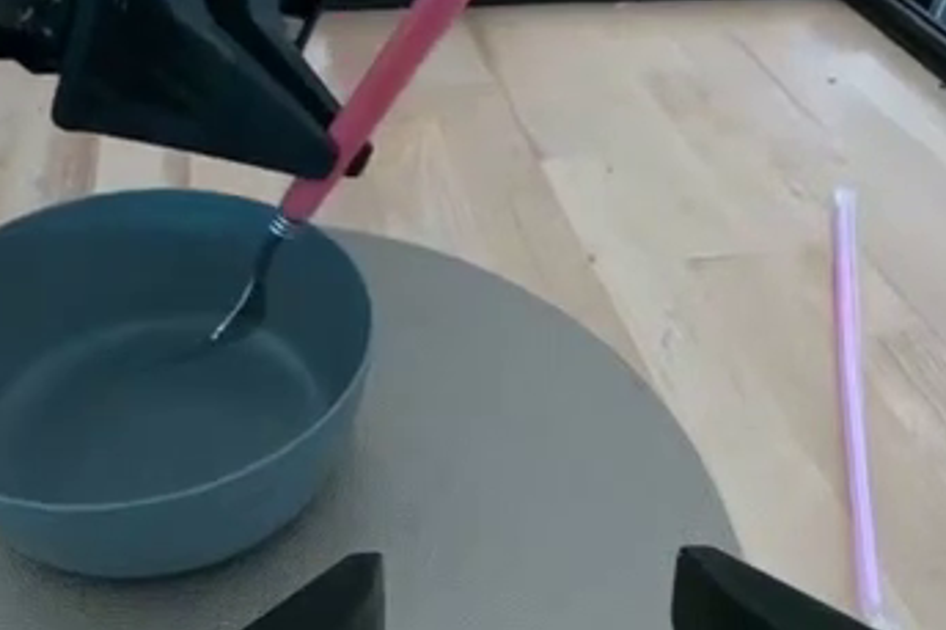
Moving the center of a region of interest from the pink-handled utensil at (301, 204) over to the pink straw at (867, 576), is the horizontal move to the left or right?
right

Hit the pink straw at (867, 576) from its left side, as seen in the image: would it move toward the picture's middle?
no

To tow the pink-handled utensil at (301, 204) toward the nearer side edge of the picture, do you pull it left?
yes

